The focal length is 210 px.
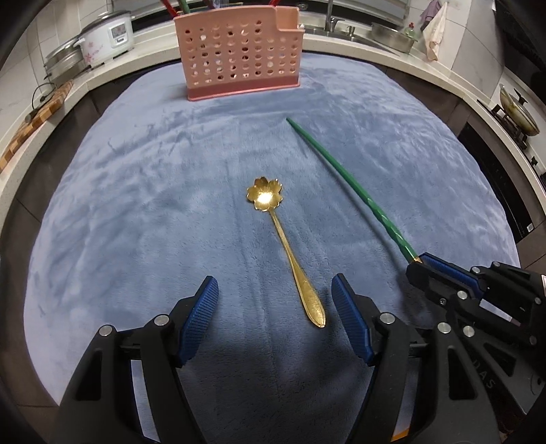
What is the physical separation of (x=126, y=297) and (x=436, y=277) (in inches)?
8.51

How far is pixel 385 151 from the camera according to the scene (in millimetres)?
212

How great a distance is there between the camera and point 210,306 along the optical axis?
0.351ft

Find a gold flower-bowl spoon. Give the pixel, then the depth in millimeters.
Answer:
(286, 246), 151 millimeters

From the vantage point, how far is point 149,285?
0.129 meters

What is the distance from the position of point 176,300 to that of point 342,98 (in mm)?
328

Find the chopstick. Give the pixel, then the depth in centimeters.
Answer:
[345,174], 18.1 centimeters

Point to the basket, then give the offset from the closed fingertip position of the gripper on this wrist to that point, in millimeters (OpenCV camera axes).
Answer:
(238, 51), offset (-48, -273, 89)

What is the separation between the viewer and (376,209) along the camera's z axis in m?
0.157

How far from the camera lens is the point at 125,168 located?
0.185 m

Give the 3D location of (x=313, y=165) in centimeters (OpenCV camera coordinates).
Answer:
(3.8, -5.4, 19.3)

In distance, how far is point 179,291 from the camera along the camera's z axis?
0.425ft

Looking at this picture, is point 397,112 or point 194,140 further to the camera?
point 397,112

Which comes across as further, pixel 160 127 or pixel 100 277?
pixel 160 127

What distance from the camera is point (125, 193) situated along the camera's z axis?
0.166 m

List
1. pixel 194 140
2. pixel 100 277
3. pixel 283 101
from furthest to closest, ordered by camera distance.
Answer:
pixel 283 101, pixel 194 140, pixel 100 277

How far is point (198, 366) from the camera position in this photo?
4.12 inches

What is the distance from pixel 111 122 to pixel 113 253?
10.62 inches

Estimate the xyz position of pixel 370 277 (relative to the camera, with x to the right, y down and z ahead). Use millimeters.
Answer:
(72, 41, 139)

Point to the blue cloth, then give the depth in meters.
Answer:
(136, 204), 0.161 meters

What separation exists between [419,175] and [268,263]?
19.8 centimetres
